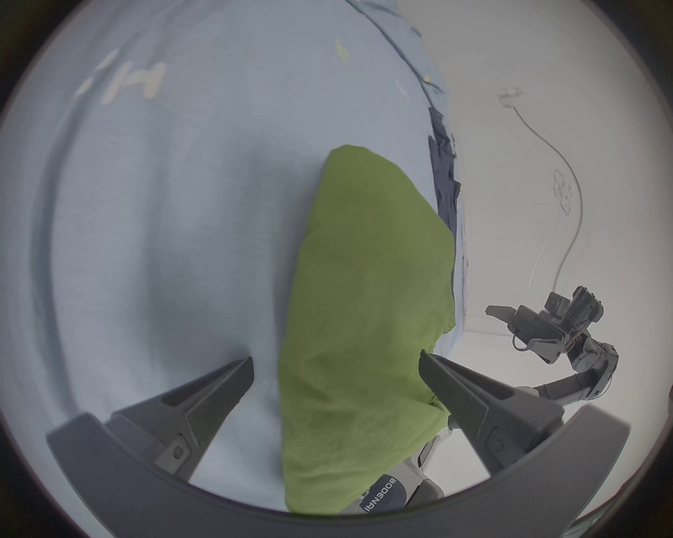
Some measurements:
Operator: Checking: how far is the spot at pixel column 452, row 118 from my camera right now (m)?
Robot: 0.803 meters
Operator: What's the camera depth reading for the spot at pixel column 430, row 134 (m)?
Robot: 0.399 meters
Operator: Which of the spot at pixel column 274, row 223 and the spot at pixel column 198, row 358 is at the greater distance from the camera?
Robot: the spot at pixel column 274, row 223
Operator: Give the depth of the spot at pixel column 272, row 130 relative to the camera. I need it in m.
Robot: 0.087 meters
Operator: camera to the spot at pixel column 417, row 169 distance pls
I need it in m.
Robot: 0.277 meters
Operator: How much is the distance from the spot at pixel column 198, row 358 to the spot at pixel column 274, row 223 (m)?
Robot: 0.076 meters
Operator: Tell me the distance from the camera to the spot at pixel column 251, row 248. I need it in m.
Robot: 0.085 meters
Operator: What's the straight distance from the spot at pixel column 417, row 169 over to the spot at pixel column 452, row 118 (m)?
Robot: 1.099 meters
